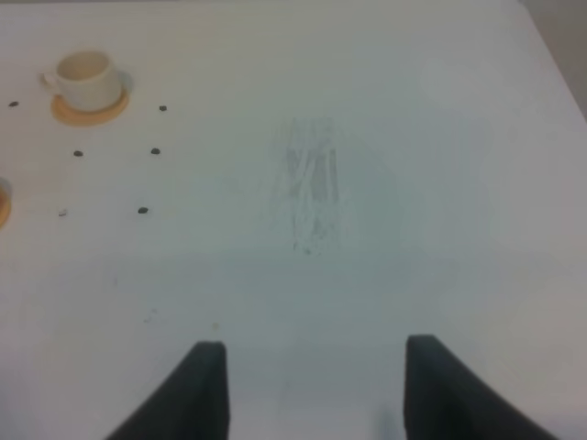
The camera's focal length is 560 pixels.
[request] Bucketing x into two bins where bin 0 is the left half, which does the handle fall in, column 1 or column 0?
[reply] column 0
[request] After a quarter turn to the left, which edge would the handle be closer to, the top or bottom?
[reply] bottom
